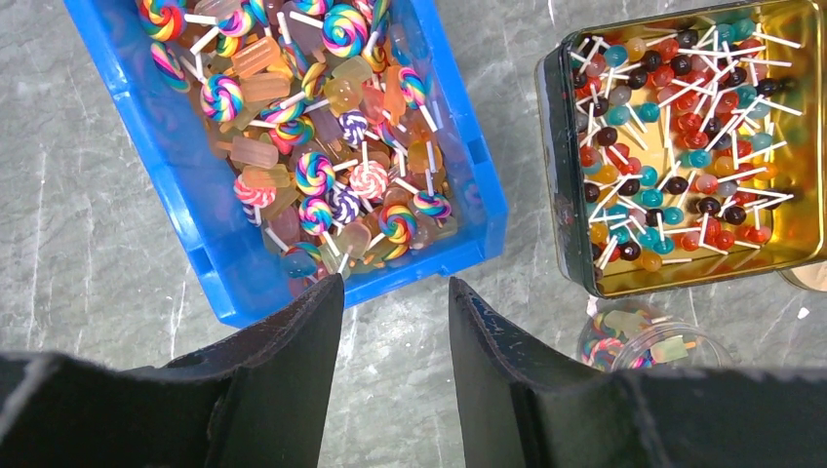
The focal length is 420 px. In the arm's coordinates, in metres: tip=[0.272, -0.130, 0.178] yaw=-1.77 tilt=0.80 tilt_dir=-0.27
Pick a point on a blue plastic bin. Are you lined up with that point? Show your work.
Blue plastic bin: at (242, 278)
Where the gripper would land, going straight down: (389, 244)
Error right in the image ≈ -0.079 m
Error up in the image ≈ -0.013 m
Image right, in the arm's axes = (cos(yaw), sin(yaw)) = (cos(-1.77), sin(-1.77)) = (-0.198, -0.980)
Image up, in the arm's axes = (-sin(yaw), cos(yaw)) = (0.980, -0.198)
Move = error right × image right + error up × image up = -0.079 × (-0.198, -0.980) + (-0.013) × (0.980, -0.198) = (0.003, 0.080) m
Goal = tip + move = (0.272, -0.130) + (0.003, 0.080) = (0.275, -0.050) m
Distance to move = √(0.003² + 0.080²) = 0.080 m
Lined up (within 0.02 m)? 0.080 ≥ 0.02, so no
